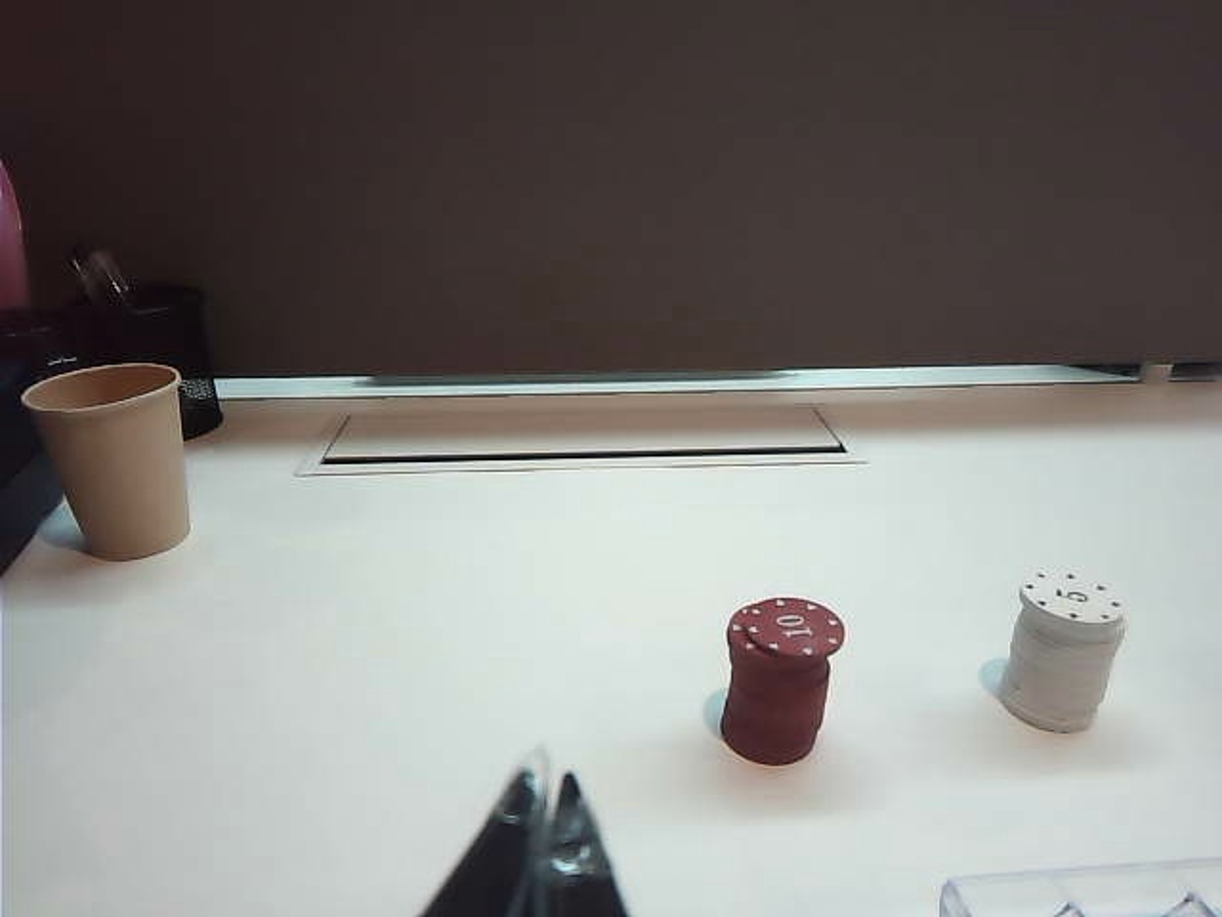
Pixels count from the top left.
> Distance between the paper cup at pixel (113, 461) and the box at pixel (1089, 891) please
Approximately 480mm
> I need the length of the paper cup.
Approximately 113mm
